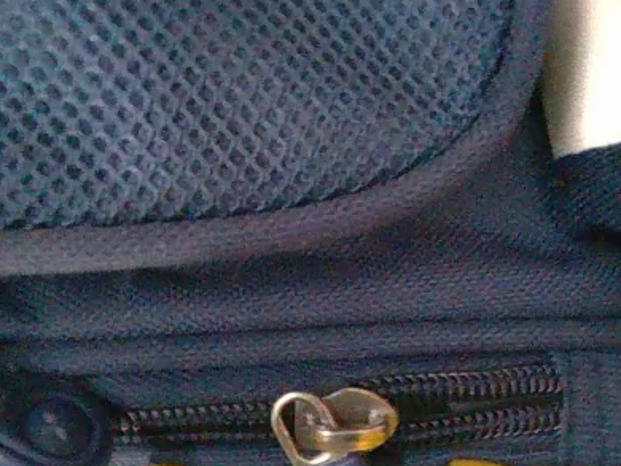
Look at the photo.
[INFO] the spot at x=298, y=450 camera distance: 3.5 inches
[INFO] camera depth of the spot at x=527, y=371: 3.6 inches
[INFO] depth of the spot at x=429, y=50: 3.1 inches
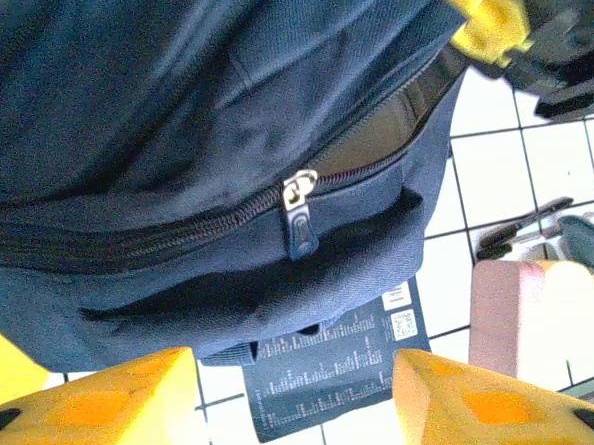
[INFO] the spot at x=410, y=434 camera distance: 3.3 inches
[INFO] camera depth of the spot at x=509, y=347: 14.8 inches
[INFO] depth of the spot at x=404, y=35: 5.1 inches
